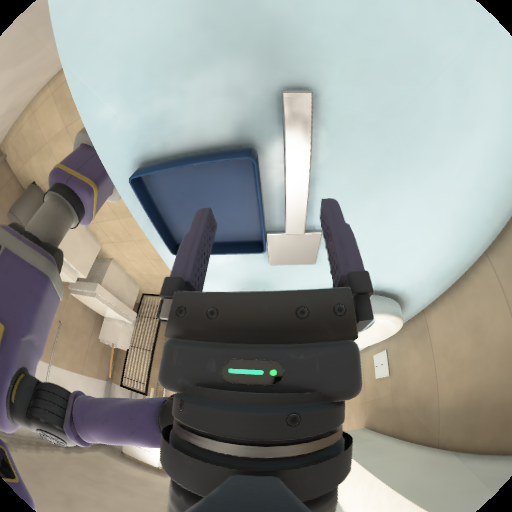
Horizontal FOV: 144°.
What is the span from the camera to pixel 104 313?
6.697 feet

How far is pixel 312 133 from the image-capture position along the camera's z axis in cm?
14.1

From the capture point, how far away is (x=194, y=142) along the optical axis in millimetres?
159

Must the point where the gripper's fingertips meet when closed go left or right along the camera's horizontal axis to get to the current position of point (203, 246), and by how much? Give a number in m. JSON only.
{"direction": "left", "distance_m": 0.036}

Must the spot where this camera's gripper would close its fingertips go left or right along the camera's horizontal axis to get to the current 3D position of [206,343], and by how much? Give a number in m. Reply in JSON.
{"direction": "left", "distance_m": 0.023}

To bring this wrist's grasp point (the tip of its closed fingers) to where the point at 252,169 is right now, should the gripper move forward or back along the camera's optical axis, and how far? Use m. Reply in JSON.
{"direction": "forward", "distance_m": 0.052}

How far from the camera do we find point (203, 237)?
0.113 metres

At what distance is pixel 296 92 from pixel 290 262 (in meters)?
0.221

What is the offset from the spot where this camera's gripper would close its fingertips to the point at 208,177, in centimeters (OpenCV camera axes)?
(-5.3, -4.9, 6.0)

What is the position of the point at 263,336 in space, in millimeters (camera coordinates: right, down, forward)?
(2, 26, 62)

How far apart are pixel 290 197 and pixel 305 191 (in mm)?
16

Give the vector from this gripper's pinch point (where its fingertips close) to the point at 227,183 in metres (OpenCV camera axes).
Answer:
(-0.035, -0.044, 0.066)

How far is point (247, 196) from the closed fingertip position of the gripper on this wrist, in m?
0.087

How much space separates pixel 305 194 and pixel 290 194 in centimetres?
1.5

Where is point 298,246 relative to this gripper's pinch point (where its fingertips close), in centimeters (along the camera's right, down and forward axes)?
(4.9, 1.6, 13.4)

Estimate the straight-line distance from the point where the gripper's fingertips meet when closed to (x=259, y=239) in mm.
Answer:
132

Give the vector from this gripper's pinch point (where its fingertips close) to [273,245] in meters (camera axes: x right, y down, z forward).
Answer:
(0.016, 0.015, 0.135)

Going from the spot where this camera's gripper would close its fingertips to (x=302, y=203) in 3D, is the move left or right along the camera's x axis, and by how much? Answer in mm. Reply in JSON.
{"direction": "right", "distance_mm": 41}

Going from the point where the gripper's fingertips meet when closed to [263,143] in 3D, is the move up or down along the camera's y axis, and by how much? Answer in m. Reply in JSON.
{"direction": "up", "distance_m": 0.070}

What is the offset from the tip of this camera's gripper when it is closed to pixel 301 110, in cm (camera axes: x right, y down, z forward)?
(2.8, -8.2, -0.2)
